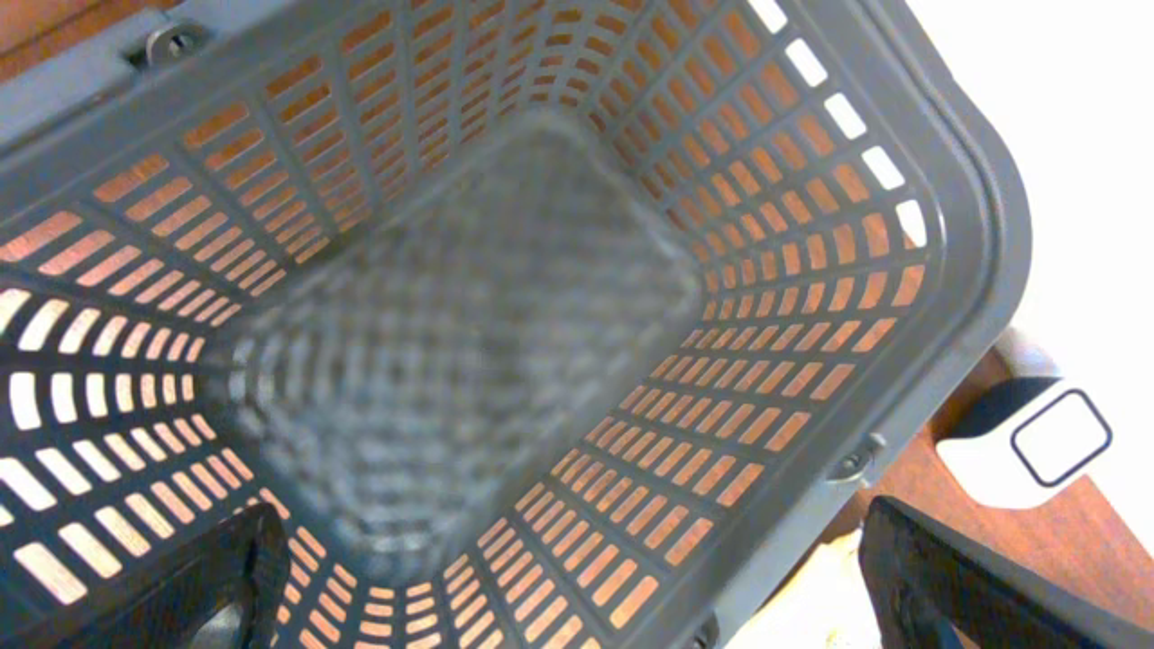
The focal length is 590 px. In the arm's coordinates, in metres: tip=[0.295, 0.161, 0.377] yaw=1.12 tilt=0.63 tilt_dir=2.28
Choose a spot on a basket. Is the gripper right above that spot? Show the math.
Basket: at (523, 282)
Spot straight below the gripper: (441, 422)
Error right in the picture ~ 0.060 m
Error up in the picture ~ 0.111 m
Picture right, in the arm's axes = (cos(yaw), sin(yaw)) = (cos(1.12), sin(1.12)) = (0.436, 0.900)
Picture up, in the arm's axes = (-sin(yaw), cos(yaw)) = (-0.900, 0.436)
Move = error right * picture right + error up * picture up = 0.060 * (0.436, 0.900) + 0.111 * (-0.900, 0.436) = (-0.074, 0.102) m
New position = tip + move = (0.295, 0.161) + (-0.074, 0.102) = (0.221, 0.263) m
Length of the move = sqrt((-0.074)**2 + 0.102**2) = 0.126 m
Lined up (within 0.02 m)? 0.126 >= 0.02, so no
